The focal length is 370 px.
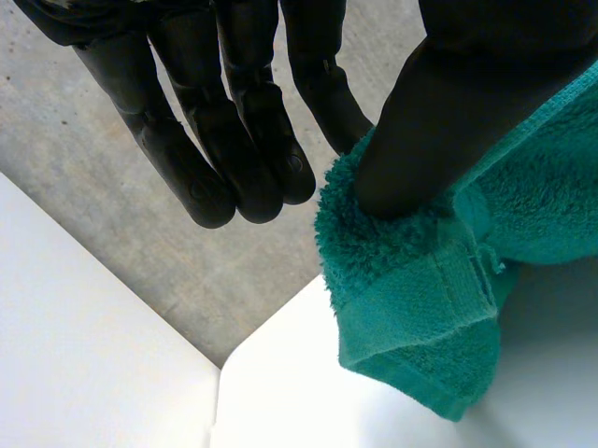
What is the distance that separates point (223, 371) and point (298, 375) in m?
0.227

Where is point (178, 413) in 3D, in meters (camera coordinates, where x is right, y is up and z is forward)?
(-0.163, -0.252, 0.490)

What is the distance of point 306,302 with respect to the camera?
0.618 metres

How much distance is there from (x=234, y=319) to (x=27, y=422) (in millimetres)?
371

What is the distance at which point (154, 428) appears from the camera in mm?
436

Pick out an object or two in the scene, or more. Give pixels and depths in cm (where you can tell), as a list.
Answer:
- white table [280,391]: 47.0 cm
- green towel [420,300]

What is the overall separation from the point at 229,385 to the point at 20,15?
63.7 cm

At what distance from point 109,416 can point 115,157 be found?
381 millimetres

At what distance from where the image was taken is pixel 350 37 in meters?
0.606

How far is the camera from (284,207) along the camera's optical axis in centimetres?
64.7

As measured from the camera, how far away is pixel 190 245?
63.4cm

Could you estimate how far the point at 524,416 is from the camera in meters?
0.222

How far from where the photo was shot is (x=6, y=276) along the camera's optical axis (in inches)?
16.53

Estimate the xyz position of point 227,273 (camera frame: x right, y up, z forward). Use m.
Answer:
(-0.129, -0.084, 0.655)

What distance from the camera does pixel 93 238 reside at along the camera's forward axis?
602 millimetres
